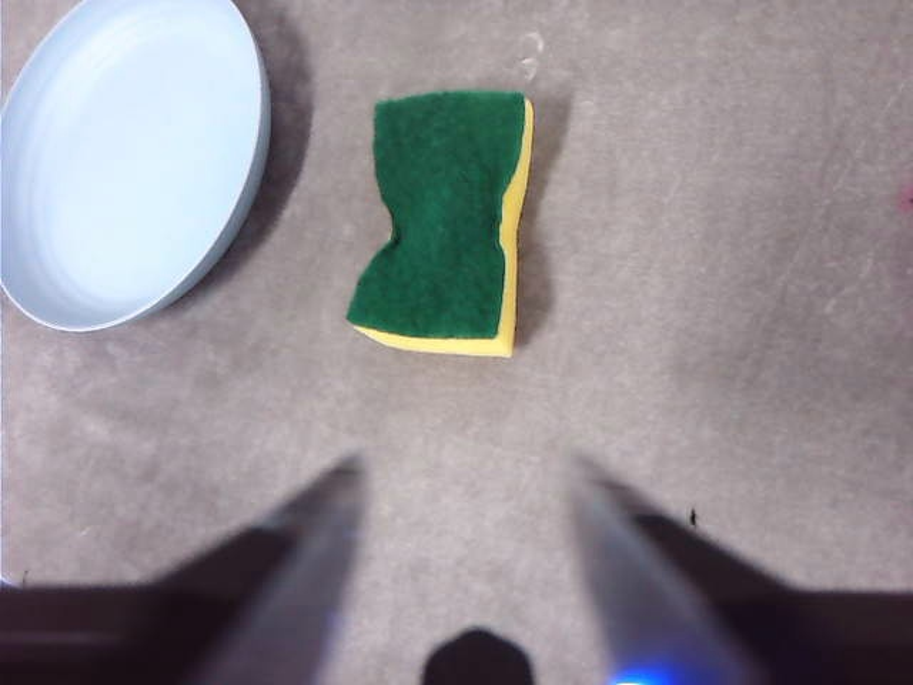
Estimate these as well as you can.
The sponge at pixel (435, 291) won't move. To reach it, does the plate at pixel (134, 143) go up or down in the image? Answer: down
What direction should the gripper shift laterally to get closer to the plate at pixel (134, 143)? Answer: left
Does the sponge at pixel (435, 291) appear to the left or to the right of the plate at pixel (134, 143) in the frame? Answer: right
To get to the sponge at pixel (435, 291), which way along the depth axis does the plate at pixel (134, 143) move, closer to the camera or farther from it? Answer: closer
